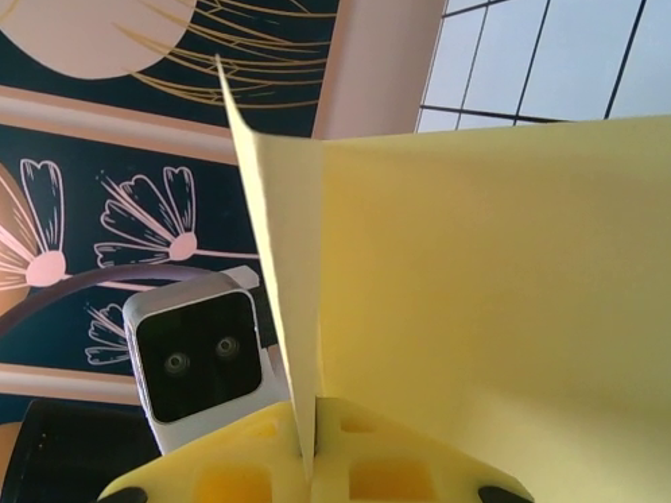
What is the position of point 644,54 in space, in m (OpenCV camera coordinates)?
(0.178, -0.114, 0.314)

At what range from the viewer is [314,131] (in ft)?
2.138

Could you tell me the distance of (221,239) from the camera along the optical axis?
0.668 m

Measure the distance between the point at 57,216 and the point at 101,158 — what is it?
90mm

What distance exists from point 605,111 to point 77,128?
53.6 centimetres

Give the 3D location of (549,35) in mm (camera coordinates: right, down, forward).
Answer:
(159, -162, 402)

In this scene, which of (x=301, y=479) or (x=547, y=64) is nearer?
(x=301, y=479)

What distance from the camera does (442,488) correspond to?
0.065 metres

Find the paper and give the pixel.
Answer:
[515, 309]

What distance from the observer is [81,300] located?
64.4cm

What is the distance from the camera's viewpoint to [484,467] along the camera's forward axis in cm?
6.9

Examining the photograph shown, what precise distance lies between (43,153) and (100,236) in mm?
117

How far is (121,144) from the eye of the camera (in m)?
0.610

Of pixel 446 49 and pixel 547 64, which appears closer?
pixel 547 64

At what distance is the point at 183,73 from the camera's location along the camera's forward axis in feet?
1.975

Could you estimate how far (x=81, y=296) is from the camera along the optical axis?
0.643 meters

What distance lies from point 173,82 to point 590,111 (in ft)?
1.469

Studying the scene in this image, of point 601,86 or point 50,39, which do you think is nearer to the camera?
point 601,86
